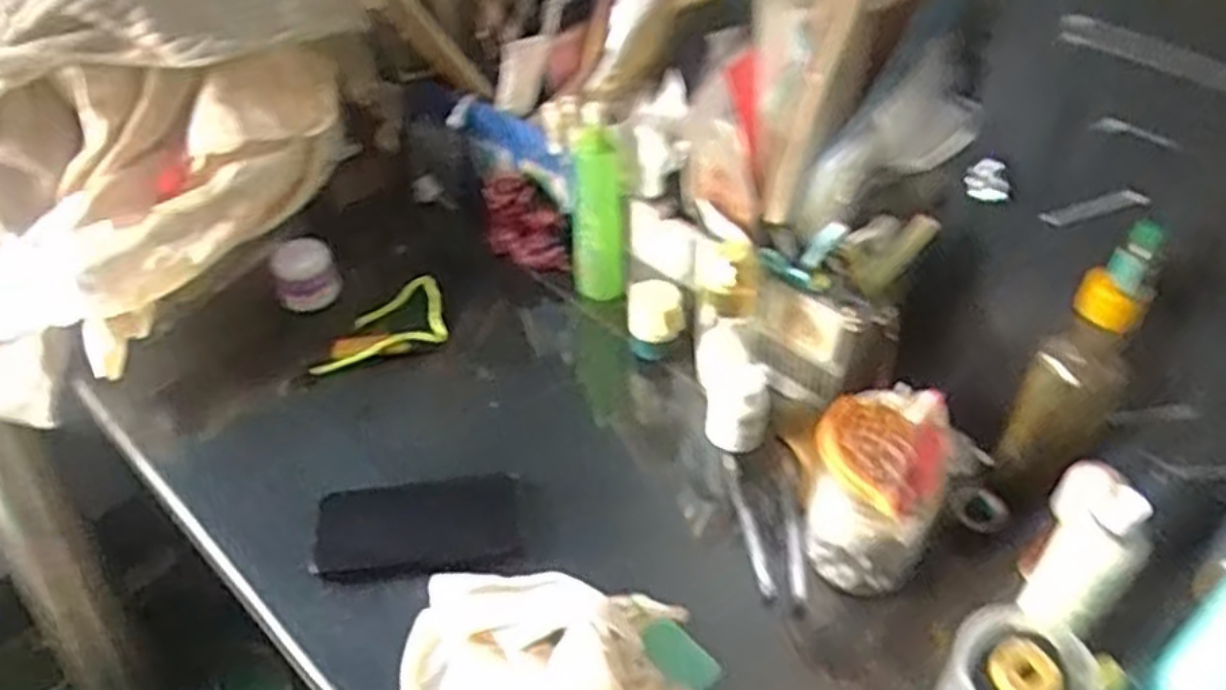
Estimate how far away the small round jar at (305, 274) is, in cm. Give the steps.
Edges: (306, 236), (306, 312)
Physical size ≈ 7.3 cm
Apparent size = 312 − 236 = 76 px
Focal length ≈ 950 px
Depth = focal length × physical size ÷ apparent size = 950 × 7.3 ÷ 76 = 91.2 cm
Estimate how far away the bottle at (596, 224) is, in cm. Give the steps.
Edges: (600, 126), (601, 301)
Physical size ≈ 16.3 cm
Apparent size = √((601 − 600)² + (301 − 126)²) = 175 px
Depth = focal length × physical size ÷ apparent size = 950 × 16.3 ÷ 175 = 88.5 cm
